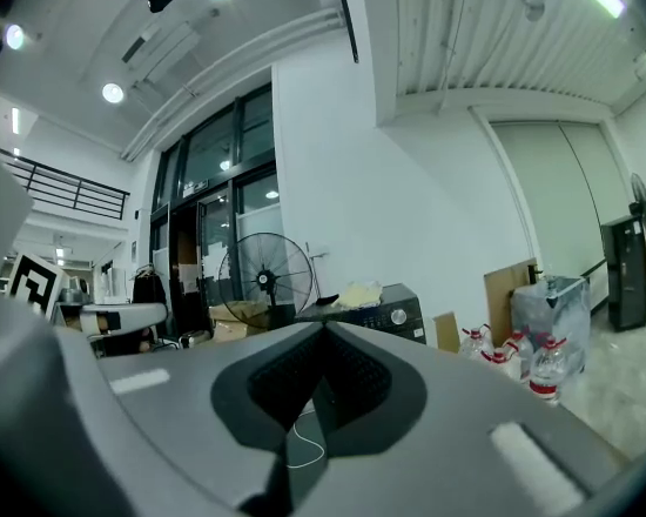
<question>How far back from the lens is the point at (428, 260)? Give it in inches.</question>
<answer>53.4in from the camera.</answer>
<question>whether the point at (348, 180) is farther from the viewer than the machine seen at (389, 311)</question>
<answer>yes</answer>
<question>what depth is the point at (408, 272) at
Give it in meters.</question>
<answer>1.404m, roughly.</answer>
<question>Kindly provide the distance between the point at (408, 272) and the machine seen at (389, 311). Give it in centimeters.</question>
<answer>approx 80.7cm</answer>
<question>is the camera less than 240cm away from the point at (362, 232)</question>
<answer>yes</answer>
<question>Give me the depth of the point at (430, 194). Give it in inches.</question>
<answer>About 53.0in from the camera.</answer>
